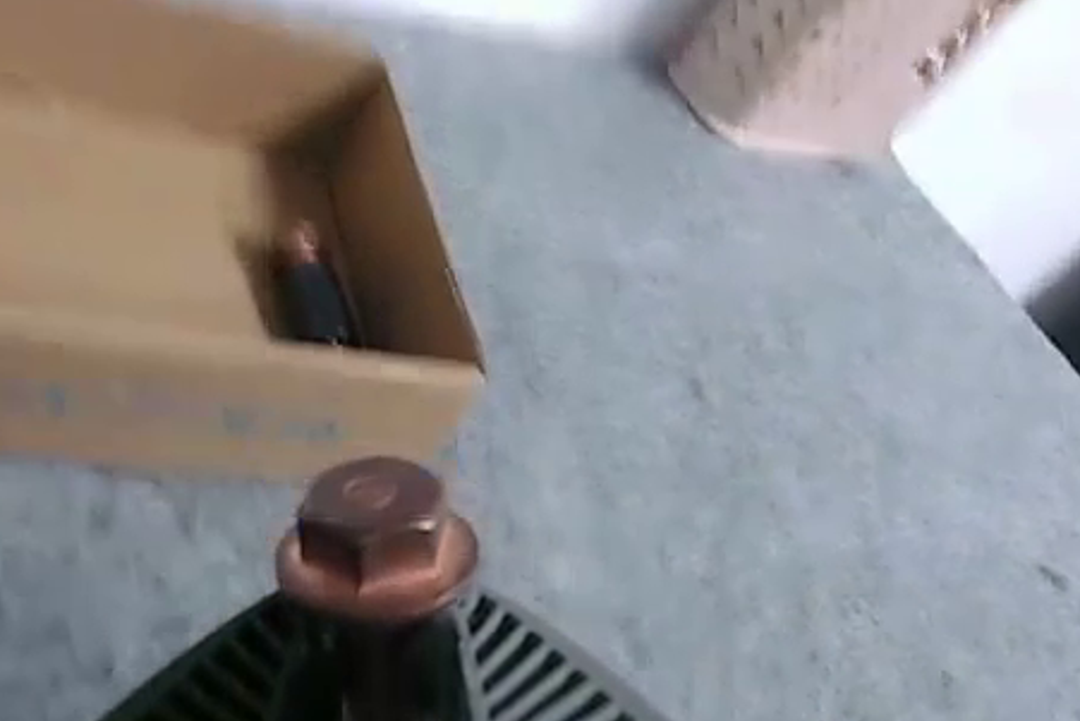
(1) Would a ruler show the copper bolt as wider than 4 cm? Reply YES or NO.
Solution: NO
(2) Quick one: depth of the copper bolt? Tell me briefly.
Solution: Roughly 11.4 cm from the viewpoint.
